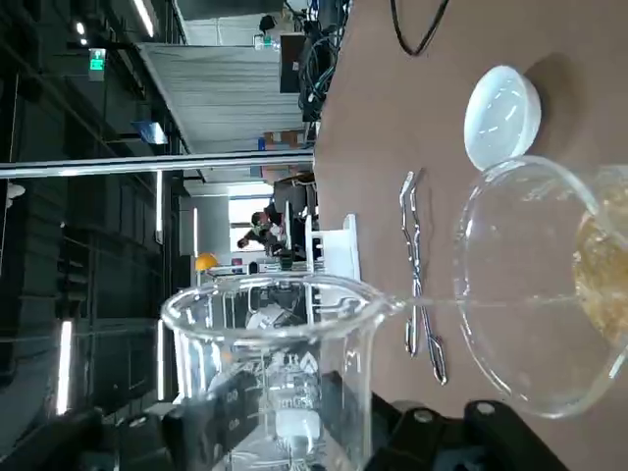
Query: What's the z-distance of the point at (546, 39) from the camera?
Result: about 23.2 centimetres
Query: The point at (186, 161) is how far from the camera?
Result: about 129.3 centimetres
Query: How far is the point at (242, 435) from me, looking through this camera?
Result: about 10.1 centimetres
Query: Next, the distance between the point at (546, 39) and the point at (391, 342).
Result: about 45.3 centimetres
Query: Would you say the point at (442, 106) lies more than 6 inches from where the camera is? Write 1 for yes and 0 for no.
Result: 1
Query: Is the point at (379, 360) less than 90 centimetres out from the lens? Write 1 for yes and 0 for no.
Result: 1
